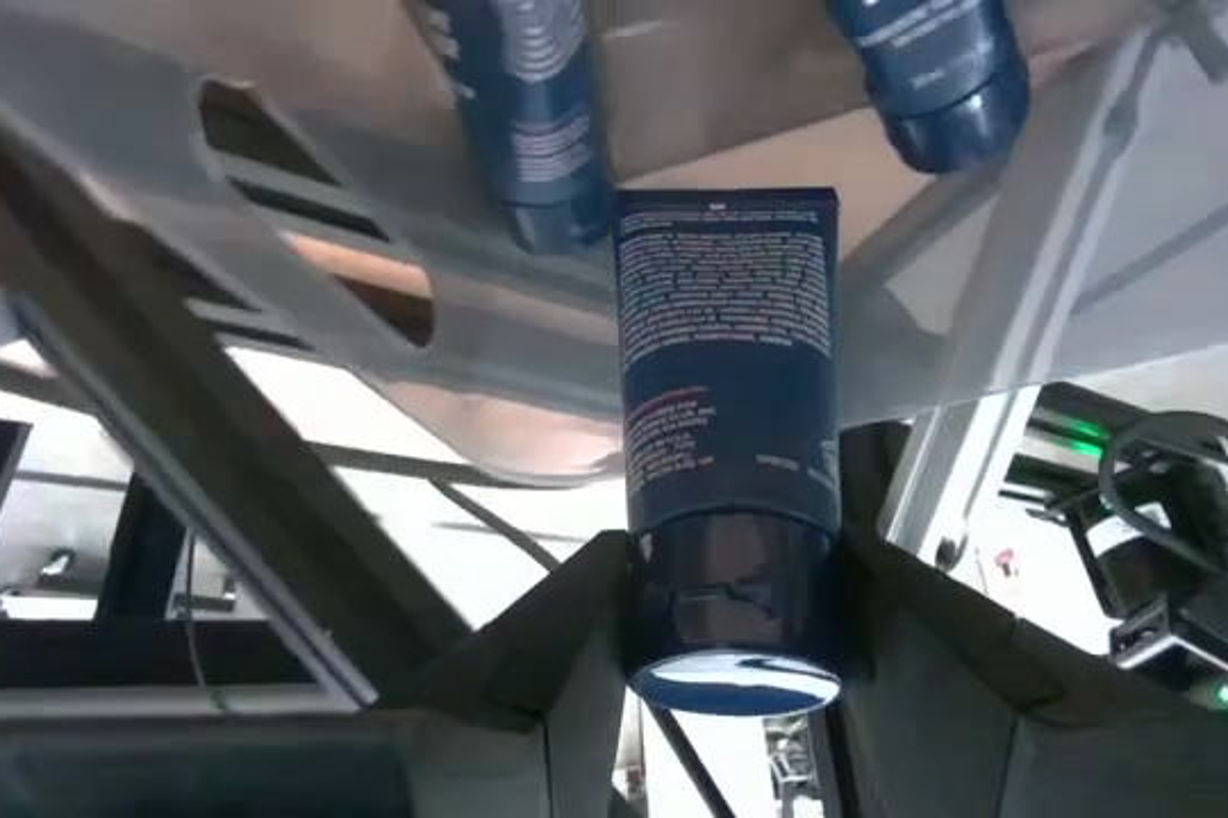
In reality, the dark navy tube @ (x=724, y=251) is three centimetres wide.
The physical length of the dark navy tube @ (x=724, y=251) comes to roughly eight centimetres.
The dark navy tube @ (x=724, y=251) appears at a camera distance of eleven centimetres.
